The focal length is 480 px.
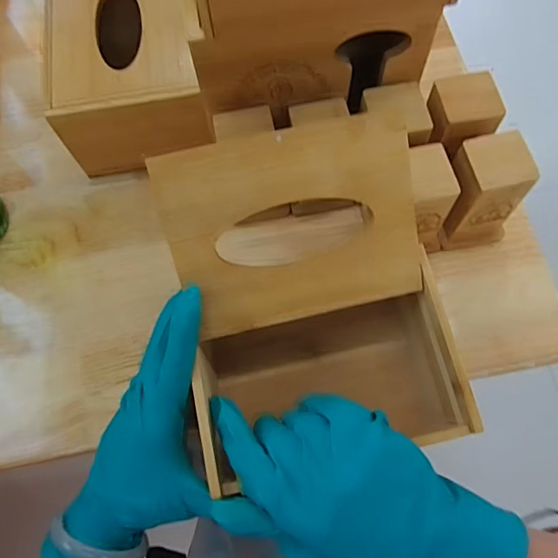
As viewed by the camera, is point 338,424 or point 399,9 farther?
point 399,9

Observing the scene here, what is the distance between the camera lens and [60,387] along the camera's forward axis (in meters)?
0.38

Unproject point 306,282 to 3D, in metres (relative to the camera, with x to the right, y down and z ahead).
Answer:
(0.017, 0.002, 0.305)

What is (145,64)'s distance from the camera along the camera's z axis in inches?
14.86

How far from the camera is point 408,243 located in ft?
0.98

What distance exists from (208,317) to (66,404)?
0.526 feet

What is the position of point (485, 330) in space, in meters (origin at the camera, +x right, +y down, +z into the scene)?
(0.165, 0.041, 0.386)

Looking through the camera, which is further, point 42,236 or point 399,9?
point 42,236

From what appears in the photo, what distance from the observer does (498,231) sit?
40.2cm

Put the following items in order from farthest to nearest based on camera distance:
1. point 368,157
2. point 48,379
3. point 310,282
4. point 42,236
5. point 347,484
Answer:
point 42,236 → point 48,379 → point 310,282 → point 368,157 → point 347,484

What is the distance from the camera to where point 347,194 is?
282mm

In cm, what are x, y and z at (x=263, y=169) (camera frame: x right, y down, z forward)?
(-0.9, -6.2, 27.5)

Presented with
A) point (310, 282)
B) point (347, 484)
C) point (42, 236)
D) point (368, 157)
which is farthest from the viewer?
point (42, 236)

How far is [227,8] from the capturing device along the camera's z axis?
0.28m

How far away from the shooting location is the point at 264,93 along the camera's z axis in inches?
14.04

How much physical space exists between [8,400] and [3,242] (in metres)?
0.14

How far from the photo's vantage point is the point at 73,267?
410 mm

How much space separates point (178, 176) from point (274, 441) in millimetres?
156

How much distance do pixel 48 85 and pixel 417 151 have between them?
283 millimetres

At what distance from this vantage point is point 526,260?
0.39m

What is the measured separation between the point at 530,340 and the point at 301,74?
0.27 metres

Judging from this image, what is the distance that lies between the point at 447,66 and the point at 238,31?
0.29m

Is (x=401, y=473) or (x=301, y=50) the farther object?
(x=301, y=50)
